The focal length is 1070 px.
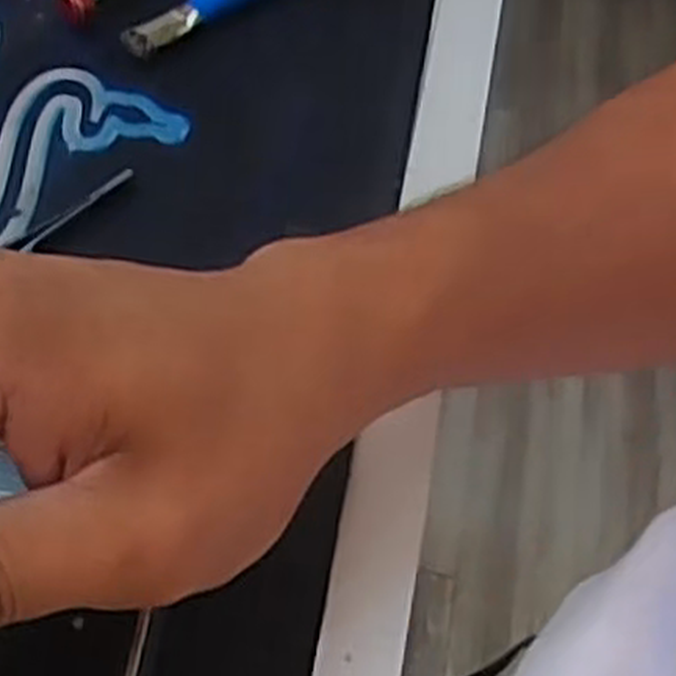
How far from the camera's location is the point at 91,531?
0.192 m

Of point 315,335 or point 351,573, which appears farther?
point 351,573

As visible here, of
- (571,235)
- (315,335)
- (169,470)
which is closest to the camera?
(169,470)

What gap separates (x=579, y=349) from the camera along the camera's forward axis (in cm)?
31.9

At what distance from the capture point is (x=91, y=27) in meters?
0.404

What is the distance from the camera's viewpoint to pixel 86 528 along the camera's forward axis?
0.629 feet

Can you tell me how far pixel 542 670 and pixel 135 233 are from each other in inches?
8.17

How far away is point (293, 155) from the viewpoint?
0.383 metres

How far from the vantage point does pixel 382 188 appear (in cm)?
37.7

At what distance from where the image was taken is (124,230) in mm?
356

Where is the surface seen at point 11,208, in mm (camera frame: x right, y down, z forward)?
(-113, -45, 358)

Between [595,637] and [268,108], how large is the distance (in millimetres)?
212

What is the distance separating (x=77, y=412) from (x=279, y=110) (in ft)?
0.733

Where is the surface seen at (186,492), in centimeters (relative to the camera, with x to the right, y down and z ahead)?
(-2.8, 2.9, 19.8)

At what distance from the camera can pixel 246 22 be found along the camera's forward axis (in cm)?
41.1

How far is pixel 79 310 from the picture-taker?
0.635ft

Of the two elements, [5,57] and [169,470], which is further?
[5,57]

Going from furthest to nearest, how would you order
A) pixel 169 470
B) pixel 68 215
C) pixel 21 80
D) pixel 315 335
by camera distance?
pixel 21 80, pixel 68 215, pixel 315 335, pixel 169 470

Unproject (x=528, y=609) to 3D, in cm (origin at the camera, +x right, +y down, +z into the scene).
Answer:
(24.5, 35.4, 144.0)

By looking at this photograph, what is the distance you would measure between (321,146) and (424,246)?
0.140 meters

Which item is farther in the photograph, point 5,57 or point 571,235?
point 5,57

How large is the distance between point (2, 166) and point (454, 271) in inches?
7.51

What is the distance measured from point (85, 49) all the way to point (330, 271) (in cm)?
20.4
